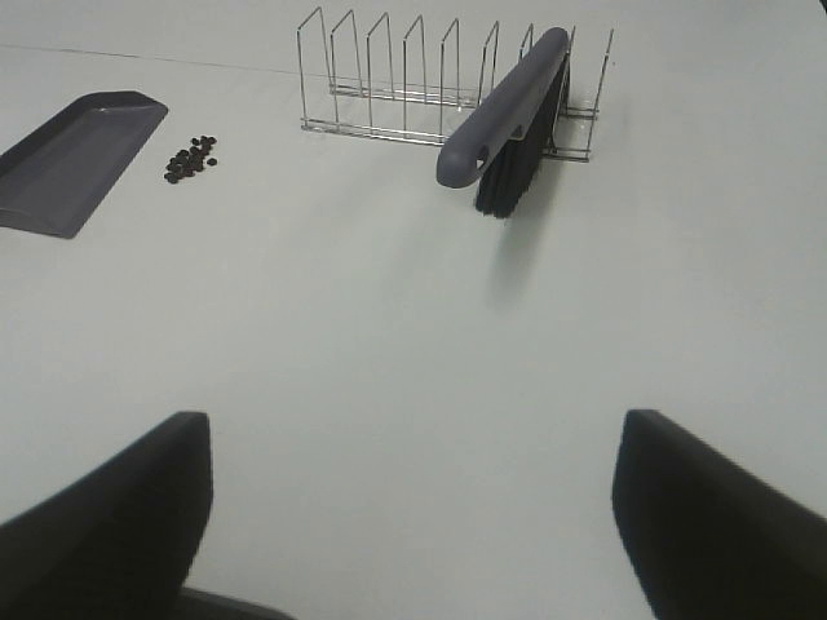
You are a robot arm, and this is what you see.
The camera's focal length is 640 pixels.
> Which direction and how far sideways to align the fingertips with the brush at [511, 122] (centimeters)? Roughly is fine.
right: 8 cm
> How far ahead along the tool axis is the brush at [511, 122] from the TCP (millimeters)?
385 mm
